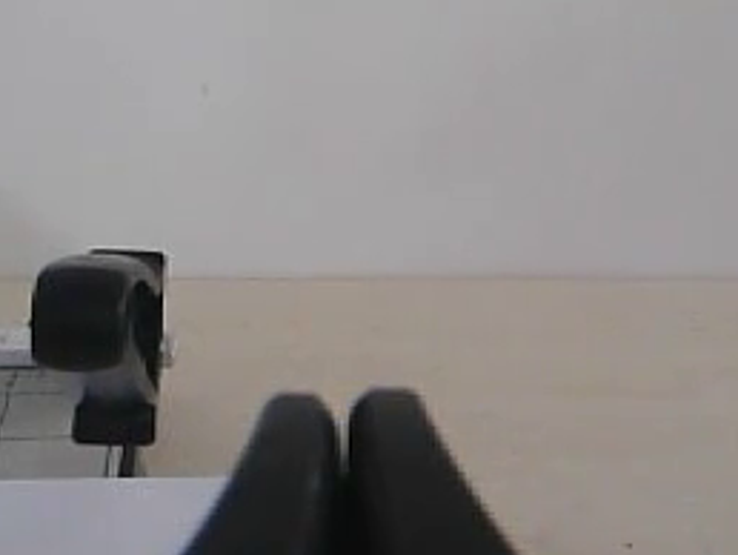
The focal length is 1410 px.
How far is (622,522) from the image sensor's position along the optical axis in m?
0.550

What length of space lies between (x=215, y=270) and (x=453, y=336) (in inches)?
5.06

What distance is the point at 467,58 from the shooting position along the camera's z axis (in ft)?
2.184

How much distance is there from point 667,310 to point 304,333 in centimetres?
18.0

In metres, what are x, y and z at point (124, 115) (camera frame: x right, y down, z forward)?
(-0.118, -0.077, 0.673)

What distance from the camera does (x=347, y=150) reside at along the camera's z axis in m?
0.687

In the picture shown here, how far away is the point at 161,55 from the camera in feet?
2.158

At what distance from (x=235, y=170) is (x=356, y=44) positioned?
88mm

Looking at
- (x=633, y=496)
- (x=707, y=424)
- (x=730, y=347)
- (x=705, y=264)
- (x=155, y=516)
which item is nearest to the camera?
(x=155, y=516)

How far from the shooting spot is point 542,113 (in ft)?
2.238

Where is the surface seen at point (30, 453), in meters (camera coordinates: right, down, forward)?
(-0.119, 0.061, 0.509)

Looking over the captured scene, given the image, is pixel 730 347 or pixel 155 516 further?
pixel 730 347

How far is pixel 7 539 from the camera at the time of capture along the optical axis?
0.464 metres

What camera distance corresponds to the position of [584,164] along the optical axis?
0.698m

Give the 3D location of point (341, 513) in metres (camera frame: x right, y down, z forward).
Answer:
(-0.002, 0.016, 0.100)

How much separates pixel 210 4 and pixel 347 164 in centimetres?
10.6

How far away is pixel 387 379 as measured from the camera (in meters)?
0.636

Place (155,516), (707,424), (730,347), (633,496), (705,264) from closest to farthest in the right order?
(155,516), (633,496), (707,424), (730,347), (705,264)

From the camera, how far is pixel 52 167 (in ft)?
2.246

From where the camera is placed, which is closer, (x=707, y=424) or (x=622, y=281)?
(x=707, y=424)

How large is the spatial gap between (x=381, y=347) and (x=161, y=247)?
12.8 centimetres

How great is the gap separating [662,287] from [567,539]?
0.222 metres
